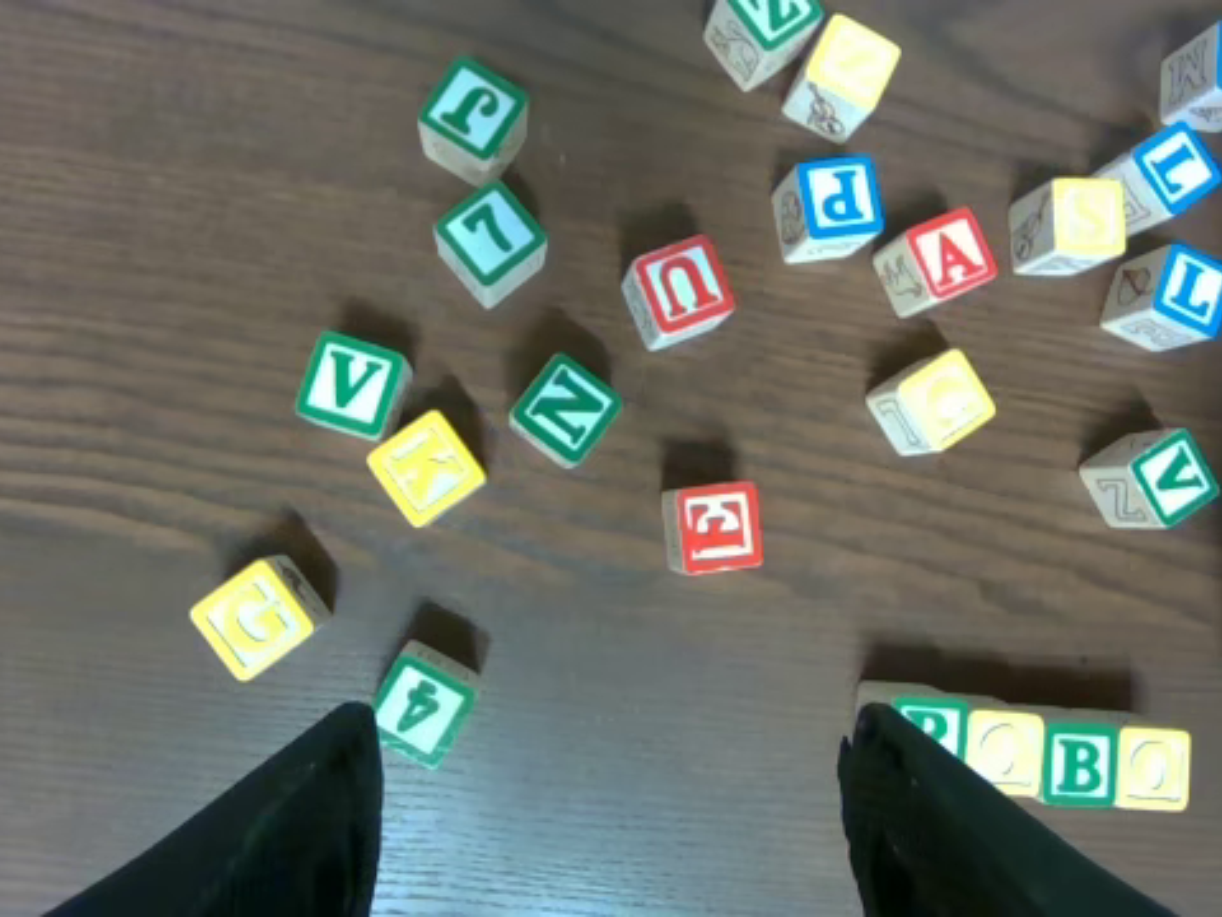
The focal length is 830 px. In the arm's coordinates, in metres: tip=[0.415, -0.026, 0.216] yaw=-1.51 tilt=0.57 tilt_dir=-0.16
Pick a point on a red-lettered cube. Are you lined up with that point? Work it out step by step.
Red-lettered cube: at (678, 291)
Where the gripper would land: (521, 605)
Offset right in the image ~ 0.053 m
Offset up in the image ~ 0.114 m
Image right, in the arm's axes = (cos(yaw), sin(yaw)) = (cos(-1.51), sin(-1.51)) = (0.061, -0.998)
Image up, in the arm's axes = (-sin(yaw), cos(yaw)) = (0.998, 0.061)
Move = offset right * image right + offset up * image up = 0.053 * (0.061, -0.998) + 0.114 * (0.998, 0.061) = (0.117, -0.046) m
Target = tip + move = (0.415, -0.026) + (0.117, -0.046) = (0.532, -0.072) m
Distance to move = sqrt(0.117**2 + (-0.046)**2) = 0.126 m
Lined up (within 0.02 m)? 0.126 >= 0.02, so no
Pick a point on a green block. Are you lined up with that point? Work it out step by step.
Green block: at (568, 406)
Where the gripper would land: (521, 605)
Offset right in the image ~ 0.014 m
Offset up in the image ~ 0.071 m
Image right, in the arm's axes = (cos(yaw), sin(yaw)) = (cos(-1.51), sin(-1.51)) = (0.061, -0.998)
Image up, in the arm's axes = (-sin(yaw), cos(yaw)) = (0.998, 0.061)
Move = offset right * image right + offset up * image up = 0.014 * (0.061, -0.998) + 0.071 * (0.998, 0.061) = (0.072, -0.010) m
Target = tip + move = (0.415, -0.026) + (0.072, -0.010) = (0.487, -0.036) m
Distance to move = sqrt(0.072**2 + (-0.010)**2) = 0.073 m
Lined up (within 0.02 m)? 0.073 >= 0.02, so no
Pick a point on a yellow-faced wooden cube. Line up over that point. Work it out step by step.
Yellow-faced wooden cube: at (263, 610)
Where the gripper would land: (521, 605)
Offset right in the image ~ -0.086 m
Offset up in the image ~ 0.001 m
Image right, in the arm's axes = (cos(yaw), sin(yaw)) = (cos(-1.51), sin(-1.51)) = (0.061, -0.998)
Image up, in the arm's axes = (-sin(yaw), cos(yaw)) = (0.998, 0.061)
Move = offset right * image right + offset up * image up = -0.086 * (0.061, -0.998) + 0.001 * (0.998, 0.061) = (-0.004, 0.086) m
Target = tip + move = (0.415, -0.026) + (-0.004, 0.086) = (0.411, 0.060) m
Distance to move = sqrt((-0.004)**2 + 0.086**2) = 0.086 m
Lined up to begin with (within 0.02 m)? 0.086 >= 0.02, so no
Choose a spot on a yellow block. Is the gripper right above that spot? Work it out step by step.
Yellow block: at (428, 472)
Where the gripper would land: (521, 605)
Offset right in the image ~ -0.033 m
Offset up in the image ~ 0.047 m
Image right, in the arm's axes = (cos(yaw), sin(yaw)) = (cos(-1.51), sin(-1.51)) = (0.061, -0.998)
Image up, in the arm's axes = (-sin(yaw), cos(yaw)) = (0.998, 0.061)
Move = offset right * image right + offset up * image up = -0.033 * (0.061, -0.998) + 0.047 * (0.998, 0.061) = (0.045, 0.036) m
Target = tip + move = (0.415, -0.026) + (0.045, 0.036) = (0.460, 0.010) m
Distance to move = sqrt(0.045**2 + 0.036**2) = 0.058 m
Lined up (within 0.02 m)? 0.058 >= 0.02, so no
